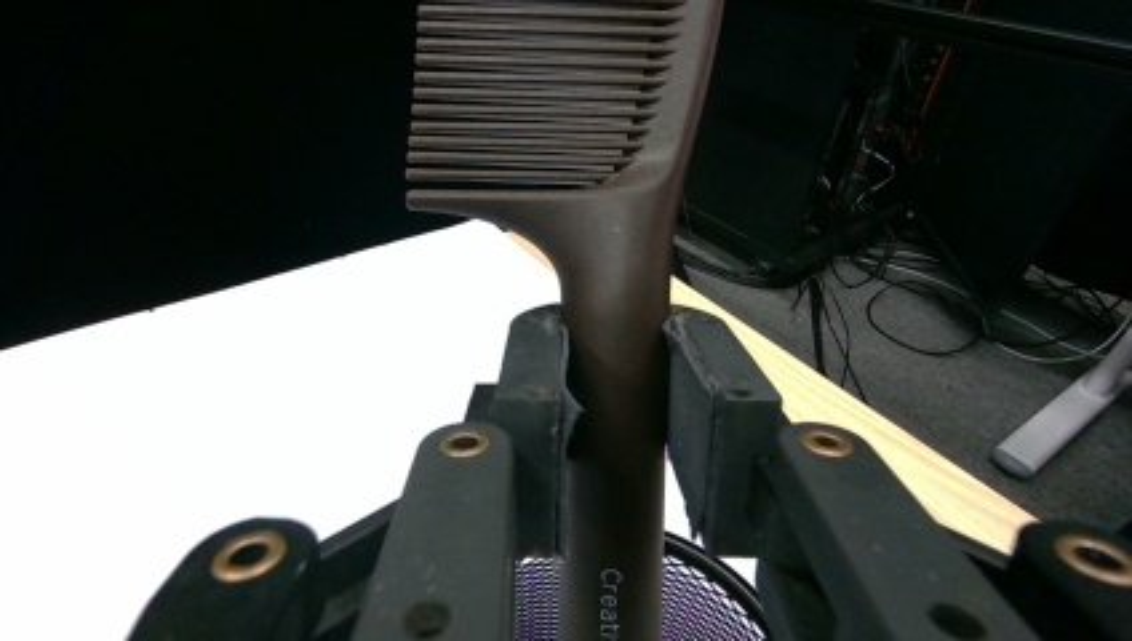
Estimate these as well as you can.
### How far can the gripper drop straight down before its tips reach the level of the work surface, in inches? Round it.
7 in

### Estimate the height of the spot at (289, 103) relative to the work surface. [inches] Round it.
4 in

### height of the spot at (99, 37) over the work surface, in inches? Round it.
6 in

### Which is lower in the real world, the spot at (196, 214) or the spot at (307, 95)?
The spot at (196, 214)

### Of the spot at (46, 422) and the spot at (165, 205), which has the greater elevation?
The spot at (165, 205)

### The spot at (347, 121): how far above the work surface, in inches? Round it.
3 in

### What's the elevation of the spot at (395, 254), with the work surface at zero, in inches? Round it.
0 in

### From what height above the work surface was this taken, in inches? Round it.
9 in

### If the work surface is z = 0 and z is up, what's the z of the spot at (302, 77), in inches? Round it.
4 in

